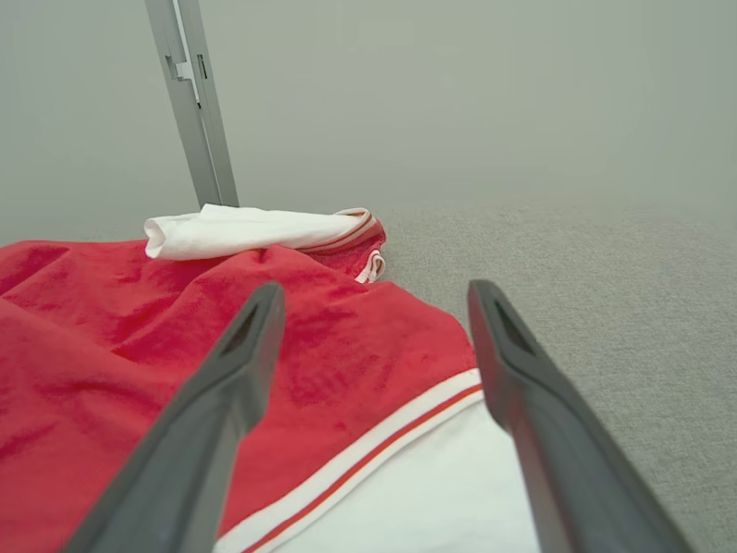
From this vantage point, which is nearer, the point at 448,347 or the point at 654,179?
the point at 448,347

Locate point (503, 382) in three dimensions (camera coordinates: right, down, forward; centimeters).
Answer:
(2.4, 1.9, 8.3)

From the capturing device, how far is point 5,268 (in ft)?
0.941

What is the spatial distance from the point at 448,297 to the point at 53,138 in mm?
765

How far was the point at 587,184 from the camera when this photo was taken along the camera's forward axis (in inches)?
31.44

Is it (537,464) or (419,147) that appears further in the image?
(419,147)

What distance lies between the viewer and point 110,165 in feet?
2.522

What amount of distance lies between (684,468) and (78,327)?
34.2 centimetres

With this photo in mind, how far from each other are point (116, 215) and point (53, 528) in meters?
0.734

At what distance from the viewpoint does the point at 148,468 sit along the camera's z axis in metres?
0.061

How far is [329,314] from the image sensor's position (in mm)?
251

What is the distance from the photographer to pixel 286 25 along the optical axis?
0.660m

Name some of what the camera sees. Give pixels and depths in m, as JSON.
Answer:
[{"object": "white sleeve", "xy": [413, 519], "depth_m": 0.198}]

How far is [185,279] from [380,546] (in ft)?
0.740

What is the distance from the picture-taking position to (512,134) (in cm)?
75.5

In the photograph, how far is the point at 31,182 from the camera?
782 mm

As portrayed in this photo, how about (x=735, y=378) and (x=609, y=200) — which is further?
(x=609, y=200)

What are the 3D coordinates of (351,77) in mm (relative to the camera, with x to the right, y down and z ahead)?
(-27, -312, 702)
